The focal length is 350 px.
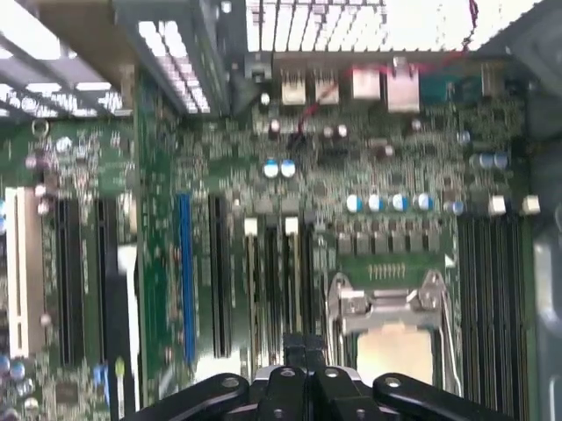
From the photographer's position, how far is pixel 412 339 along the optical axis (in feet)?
0.64

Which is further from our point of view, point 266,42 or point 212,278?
point 212,278

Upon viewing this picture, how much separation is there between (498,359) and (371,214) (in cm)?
11.4

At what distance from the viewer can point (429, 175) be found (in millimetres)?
204

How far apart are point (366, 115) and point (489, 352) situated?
157 millimetres

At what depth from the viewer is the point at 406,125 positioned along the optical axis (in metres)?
0.20

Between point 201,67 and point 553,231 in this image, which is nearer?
point 201,67

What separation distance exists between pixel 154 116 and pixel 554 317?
239 mm

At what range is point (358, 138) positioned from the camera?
0.659 feet

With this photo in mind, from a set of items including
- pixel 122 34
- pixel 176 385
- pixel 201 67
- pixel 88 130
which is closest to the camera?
pixel 122 34

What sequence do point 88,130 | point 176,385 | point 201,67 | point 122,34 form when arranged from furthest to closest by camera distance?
point 88,130 > point 176,385 > point 201,67 > point 122,34

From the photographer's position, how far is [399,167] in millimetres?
202

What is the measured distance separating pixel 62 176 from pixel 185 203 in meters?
0.07

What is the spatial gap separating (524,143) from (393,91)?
9.7cm

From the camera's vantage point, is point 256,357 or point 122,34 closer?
point 122,34

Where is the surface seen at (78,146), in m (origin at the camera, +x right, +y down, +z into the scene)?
(-0.112, -0.039, 0.192)

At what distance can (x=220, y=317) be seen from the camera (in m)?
0.19

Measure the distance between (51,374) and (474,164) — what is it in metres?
0.27

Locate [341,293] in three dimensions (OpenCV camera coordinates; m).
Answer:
(0.035, 0.044, 0.198)

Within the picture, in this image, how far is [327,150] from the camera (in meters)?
0.20

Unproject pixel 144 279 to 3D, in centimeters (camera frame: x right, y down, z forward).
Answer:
(-4.9, 2.3, 12.6)

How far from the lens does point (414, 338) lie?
19.5 cm

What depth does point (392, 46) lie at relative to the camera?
15.9cm
